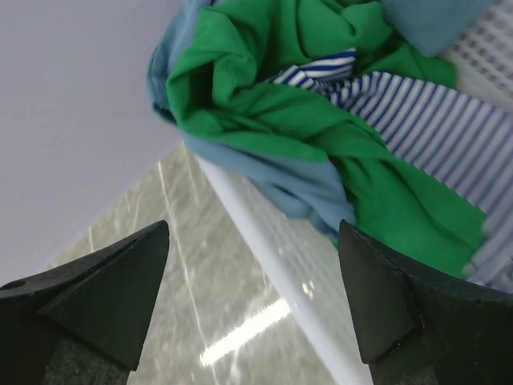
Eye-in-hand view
1. Is the green cloth at <301, 26> at a distance of less than 0.3 m from the tips of the gripper fingers?
Yes
2. left or right to line up w/ the fabric at <454, 136>?
Right
3. Depth estimate for the fabric at <454, 136>, please.
0.262 m
